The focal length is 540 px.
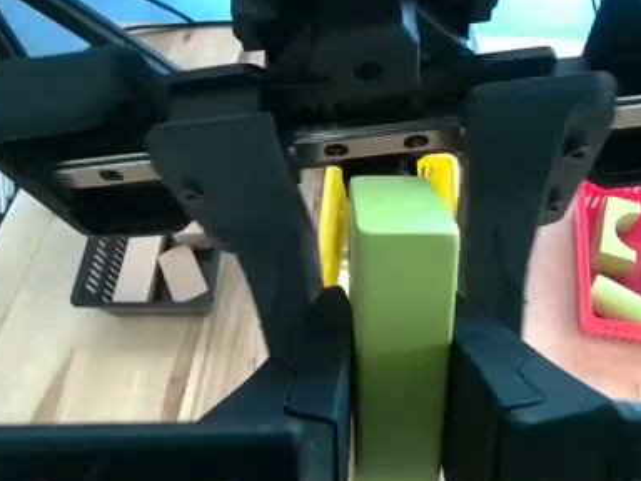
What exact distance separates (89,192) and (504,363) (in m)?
0.127

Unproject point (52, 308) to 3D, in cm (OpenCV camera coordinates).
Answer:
(-23.8, 6.0, 48.9)

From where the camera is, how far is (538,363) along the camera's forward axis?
0.073 metres

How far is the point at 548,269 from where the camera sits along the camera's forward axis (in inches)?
18.79

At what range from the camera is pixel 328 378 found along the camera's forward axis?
7.0 centimetres

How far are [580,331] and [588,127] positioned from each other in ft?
1.236

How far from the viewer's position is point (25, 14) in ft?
1.726

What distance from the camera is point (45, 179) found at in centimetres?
14.2

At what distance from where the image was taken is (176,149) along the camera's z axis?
4.83 inches

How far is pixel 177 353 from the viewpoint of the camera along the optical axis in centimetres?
46.1

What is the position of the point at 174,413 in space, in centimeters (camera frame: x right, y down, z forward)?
(-11.5, 13.6, 43.6)

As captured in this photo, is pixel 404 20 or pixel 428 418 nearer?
pixel 428 418

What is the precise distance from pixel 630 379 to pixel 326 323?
1.397ft

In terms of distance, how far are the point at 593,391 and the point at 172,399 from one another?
0.420m

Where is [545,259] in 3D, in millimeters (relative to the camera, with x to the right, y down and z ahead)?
(202, 17, 482)

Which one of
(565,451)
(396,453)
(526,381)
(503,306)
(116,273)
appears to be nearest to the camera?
(565,451)

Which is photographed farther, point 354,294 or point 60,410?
point 60,410

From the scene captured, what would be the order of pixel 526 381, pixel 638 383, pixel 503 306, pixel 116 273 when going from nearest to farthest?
pixel 526 381 → pixel 503 306 → pixel 638 383 → pixel 116 273

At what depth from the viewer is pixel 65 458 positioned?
3.7cm

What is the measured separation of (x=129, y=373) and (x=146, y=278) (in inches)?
3.17

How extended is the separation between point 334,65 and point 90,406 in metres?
0.406

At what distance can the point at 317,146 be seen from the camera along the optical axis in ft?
0.455

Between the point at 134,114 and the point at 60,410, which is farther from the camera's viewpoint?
the point at 60,410
